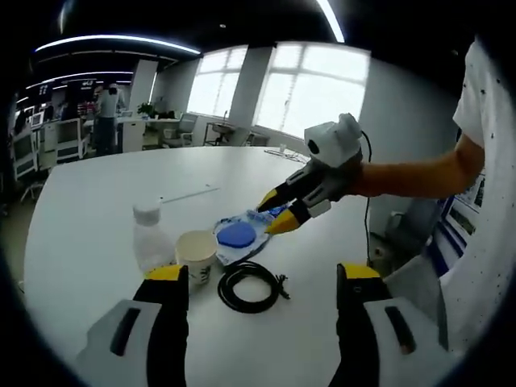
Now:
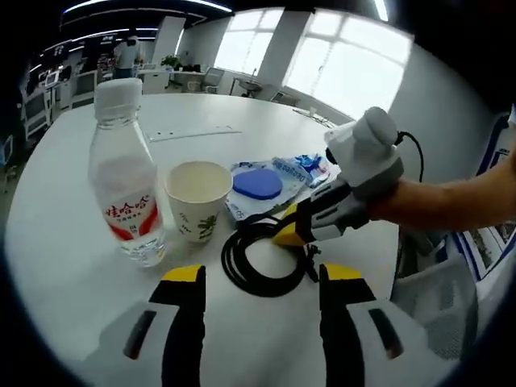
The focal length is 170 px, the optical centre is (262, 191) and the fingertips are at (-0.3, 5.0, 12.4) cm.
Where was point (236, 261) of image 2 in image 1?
[227, 294]
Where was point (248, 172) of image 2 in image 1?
[228, 226]
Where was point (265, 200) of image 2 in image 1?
[243, 247]
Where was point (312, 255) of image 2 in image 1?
[281, 282]
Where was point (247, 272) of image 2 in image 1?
[235, 301]
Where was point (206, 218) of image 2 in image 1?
[205, 267]
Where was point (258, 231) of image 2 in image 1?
[240, 271]
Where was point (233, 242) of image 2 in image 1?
[224, 282]
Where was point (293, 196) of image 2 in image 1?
[265, 241]
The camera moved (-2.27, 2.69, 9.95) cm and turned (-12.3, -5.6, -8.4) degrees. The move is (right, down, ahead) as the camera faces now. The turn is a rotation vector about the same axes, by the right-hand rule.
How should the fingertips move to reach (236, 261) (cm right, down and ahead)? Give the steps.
Match in image 1: (227, 294)
Lens distortion: too large to triangulate
Depth ~ 18.4 cm
Right of the camera ~ -3.0 cm
Down from the camera ~ 8.1 cm
From the fingertips = (right, down, depth) - fingertips = (-3.0, 8.1, 18.4) - (-0.3, 5.0, 12.4) = (-2.7, 3.1, 6.0) cm
Between the fingers? no
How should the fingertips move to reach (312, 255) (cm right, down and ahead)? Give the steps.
Match in image 1: (281, 282)
Lens distortion: too large to triangulate
Depth ~ 21.4 cm
Right of the camera ~ 6.8 cm
Down from the camera ~ 8.7 cm
From the fingertips = (right, down, depth) - fingertips = (6.8, 8.7, 21.4) - (-0.3, 5.0, 12.4) = (7.1, 3.7, 9.0) cm
Between the fingers? no
